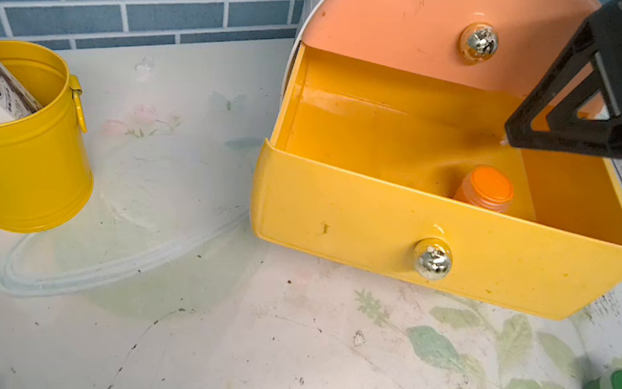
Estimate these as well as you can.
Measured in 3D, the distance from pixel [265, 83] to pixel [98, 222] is 25.5cm.
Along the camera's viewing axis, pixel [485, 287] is 28.2cm out.
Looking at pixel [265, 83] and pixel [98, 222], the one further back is pixel [265, 83].
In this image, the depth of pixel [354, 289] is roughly 40.4cm.
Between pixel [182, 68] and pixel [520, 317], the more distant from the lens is pixel [182, 68].
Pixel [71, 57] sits 50.8cm from the camera.
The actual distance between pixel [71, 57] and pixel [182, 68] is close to 12.6cm.
